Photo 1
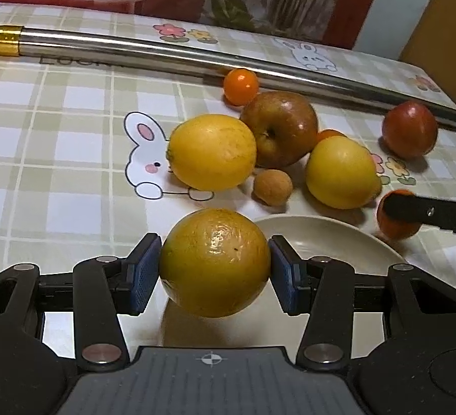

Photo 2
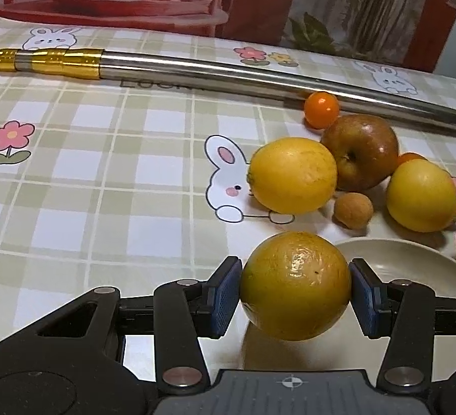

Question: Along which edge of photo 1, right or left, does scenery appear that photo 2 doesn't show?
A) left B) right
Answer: B

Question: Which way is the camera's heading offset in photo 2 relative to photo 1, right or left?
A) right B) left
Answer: B

